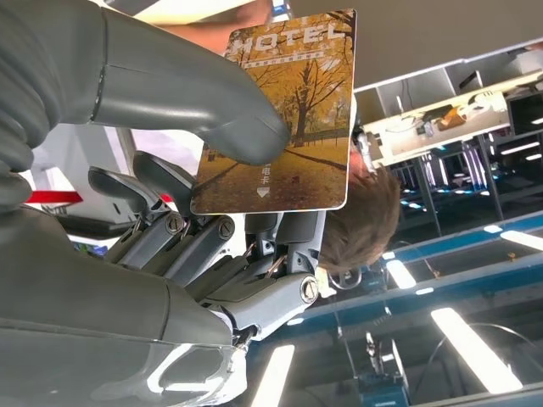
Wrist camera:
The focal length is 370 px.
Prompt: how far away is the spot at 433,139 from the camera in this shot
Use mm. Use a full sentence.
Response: The camera is separated from the spot at 433,139 by 2777 mm.

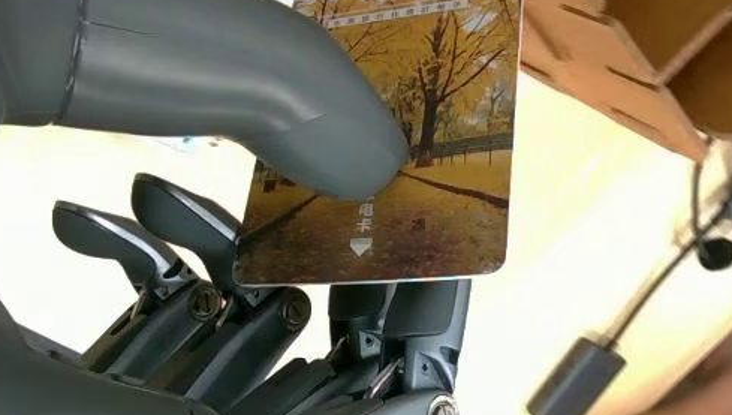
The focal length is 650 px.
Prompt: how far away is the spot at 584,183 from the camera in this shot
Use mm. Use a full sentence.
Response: The camera is separated from the spot at 584,183 by 400 mm.

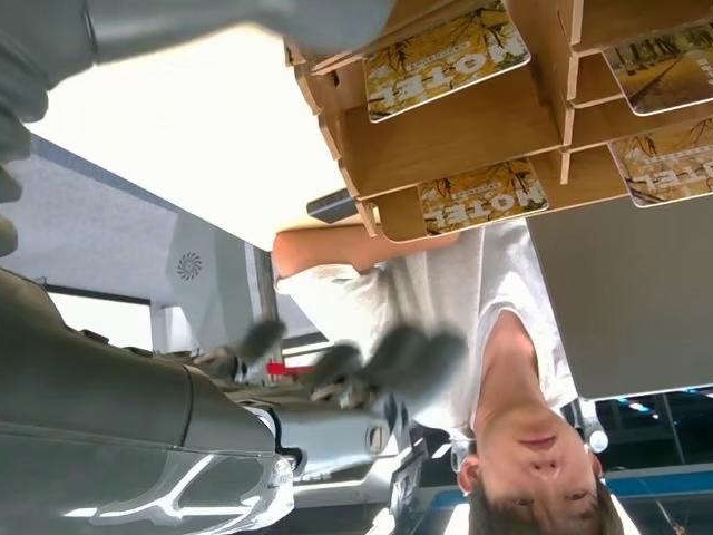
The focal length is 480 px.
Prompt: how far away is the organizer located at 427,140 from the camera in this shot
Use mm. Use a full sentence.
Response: The camera is separated from the organizer located at 427,140 by 226 mm.

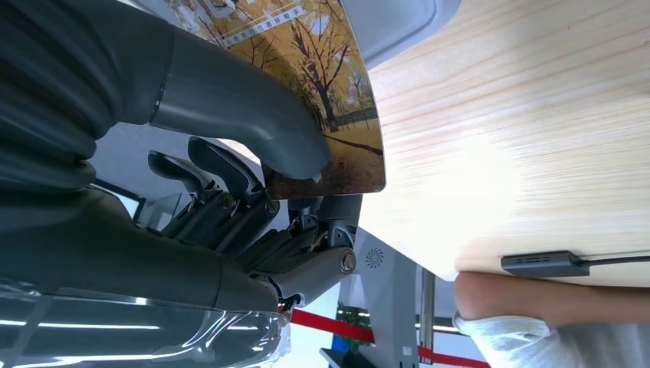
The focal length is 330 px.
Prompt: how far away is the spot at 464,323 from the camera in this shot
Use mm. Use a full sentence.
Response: The camera is separated from the spot at 464,323 by 443 mm.

